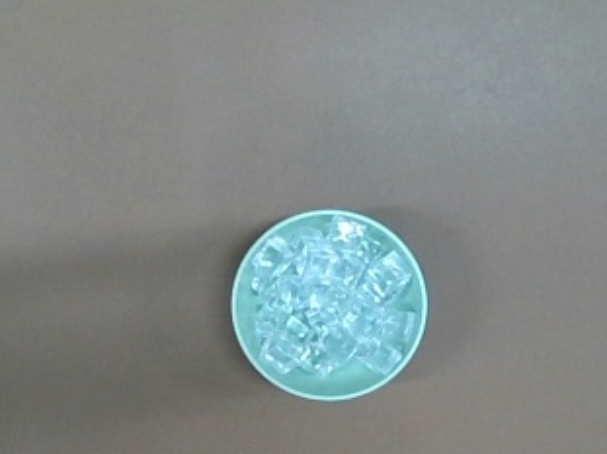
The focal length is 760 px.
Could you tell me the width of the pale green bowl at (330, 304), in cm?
Around 13.6 cm across.
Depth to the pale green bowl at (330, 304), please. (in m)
The pale green bowl at (330, 304) sits about 0.536 m away.
